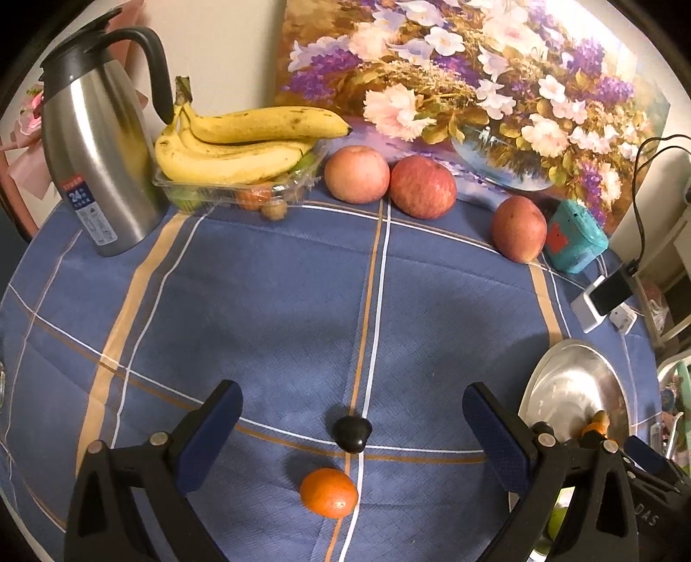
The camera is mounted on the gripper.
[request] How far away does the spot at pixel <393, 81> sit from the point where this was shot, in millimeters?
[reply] 218 millimeters
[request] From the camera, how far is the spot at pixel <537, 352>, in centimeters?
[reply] 21.6 centimeters
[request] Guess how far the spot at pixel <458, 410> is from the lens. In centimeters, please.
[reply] 18.5 centimeters
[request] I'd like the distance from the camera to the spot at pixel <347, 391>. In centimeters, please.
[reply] 18.5 centimeters
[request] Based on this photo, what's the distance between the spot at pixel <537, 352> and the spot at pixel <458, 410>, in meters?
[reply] 0.113 meters
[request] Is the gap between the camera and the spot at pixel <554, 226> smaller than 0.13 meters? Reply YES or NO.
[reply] NO
